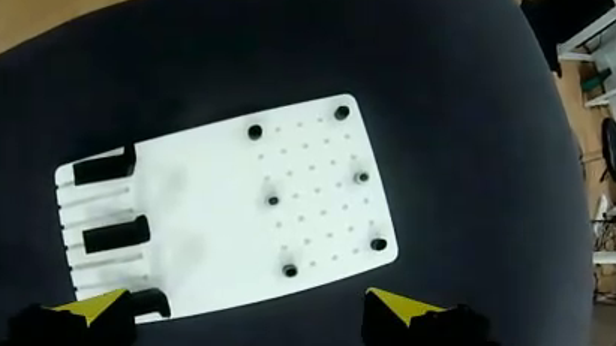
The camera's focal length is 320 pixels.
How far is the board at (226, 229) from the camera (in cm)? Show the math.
True span ≈ 16.0 cm
Opposite edges: (201, 125), (245, 304)
Span in the image = √((245 − 201)² + (304 − 125)²) = 184 px
Depth = focal length × true span ÷ span in the image = 320 × 16.0 ÷ 184 = 27.8 cm
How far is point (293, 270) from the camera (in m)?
0.254
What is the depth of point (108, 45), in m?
0.293
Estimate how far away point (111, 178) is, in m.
0.255
